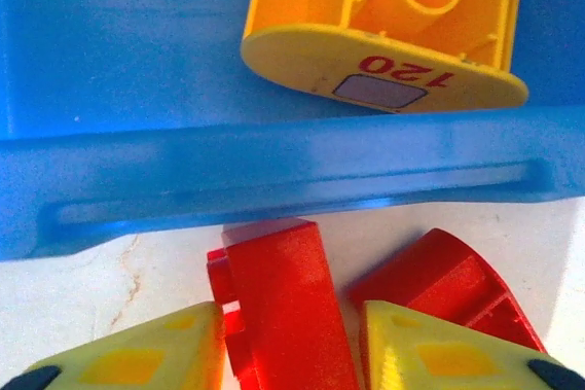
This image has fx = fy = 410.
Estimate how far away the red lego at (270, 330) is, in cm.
8.3
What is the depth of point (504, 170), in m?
0.06
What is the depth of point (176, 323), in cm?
8.0
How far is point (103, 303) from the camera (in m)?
0.10
